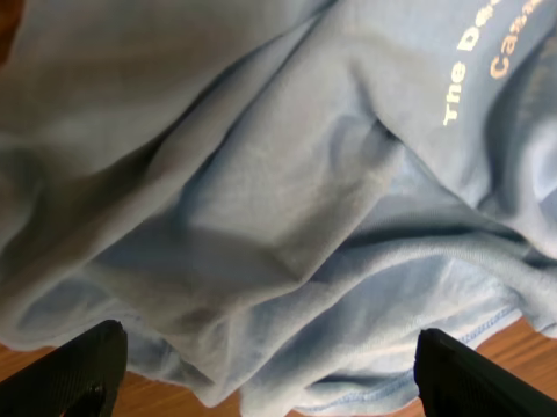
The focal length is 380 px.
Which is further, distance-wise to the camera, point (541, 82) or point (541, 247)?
point (541, 247)

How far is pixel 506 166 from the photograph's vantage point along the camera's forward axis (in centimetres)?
15.6

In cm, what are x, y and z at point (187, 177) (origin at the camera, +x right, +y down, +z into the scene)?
(-3.3, -1.1, 13.7)

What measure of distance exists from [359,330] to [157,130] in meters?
0.125

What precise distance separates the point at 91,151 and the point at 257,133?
0.192ft

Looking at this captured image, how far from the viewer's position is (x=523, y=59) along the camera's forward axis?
0.468 feet

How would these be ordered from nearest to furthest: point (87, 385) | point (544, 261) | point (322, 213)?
point (87, 385)
point (322, 213)
point (544, 261)

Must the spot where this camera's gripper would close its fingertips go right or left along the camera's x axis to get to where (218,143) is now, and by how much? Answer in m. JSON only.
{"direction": "left", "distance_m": 0.019}

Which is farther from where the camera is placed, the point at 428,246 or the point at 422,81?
the point at 428,246

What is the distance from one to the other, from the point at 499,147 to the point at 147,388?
0.658ft

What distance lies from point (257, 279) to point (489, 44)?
0.124 m

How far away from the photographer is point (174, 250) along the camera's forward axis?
150mm

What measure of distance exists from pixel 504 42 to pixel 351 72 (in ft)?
0.195

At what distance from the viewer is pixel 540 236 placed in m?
0.164

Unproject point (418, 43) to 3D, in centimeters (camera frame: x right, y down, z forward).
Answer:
(4.8, -5.7, 13.1)

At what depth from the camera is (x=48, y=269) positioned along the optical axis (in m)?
0.138

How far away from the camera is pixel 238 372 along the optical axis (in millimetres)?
169

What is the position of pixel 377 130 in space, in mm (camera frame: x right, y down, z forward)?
(38, -30, 145)

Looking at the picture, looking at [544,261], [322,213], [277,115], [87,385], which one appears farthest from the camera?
[544,261]

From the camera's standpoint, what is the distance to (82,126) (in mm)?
127

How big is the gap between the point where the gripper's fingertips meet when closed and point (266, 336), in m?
0.074

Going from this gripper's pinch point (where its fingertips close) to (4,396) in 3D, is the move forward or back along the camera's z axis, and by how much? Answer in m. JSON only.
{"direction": "back", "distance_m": 0.038}

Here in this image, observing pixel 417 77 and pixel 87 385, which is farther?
pixel 417 77

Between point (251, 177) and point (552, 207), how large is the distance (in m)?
0.135

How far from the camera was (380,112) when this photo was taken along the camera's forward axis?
139mm

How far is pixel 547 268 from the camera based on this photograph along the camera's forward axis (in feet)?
0.576

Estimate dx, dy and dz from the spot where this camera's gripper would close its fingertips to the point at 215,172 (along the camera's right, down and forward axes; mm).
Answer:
(-21, -47, 44)
